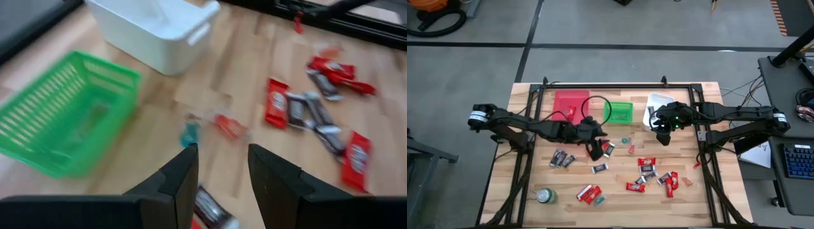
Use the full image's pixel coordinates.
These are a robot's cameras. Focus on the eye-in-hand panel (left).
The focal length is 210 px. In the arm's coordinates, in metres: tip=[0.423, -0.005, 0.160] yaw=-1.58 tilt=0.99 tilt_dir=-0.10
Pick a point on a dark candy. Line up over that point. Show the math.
Dark candy: pixel (213, 213)
Where the gripper would land: (197, 212)
Gap right in the picture ~ 0.018 m
Gap up in the picture ~ -0.001 m
Picture right, in the arm's axes = (cos(yaw), sin(yaw)) = (cos(-1.58), sin(-1.58)) = (-0.009, -1.000)
Picture up, in the arm's axes = (-sin(yaw), cos(yaw)) = (1.000, -0.009)
Move = gap right * picture right + gap up * picture up = 0.018 * (-0.009, -1.000) + (-0.001) * (1.000, -0.009) = (-0.001, -0.018) m
Goal = tip + move = (0.423, -0.005) + (-0.001, -0.018) = (0.422, -0.023) m
Distance to move = sqrt((-0.001)**2 + (-0.018)**2) = 0.018 m
Lined up already (within 0.02 m)? 0.018 < 0.02, so yes
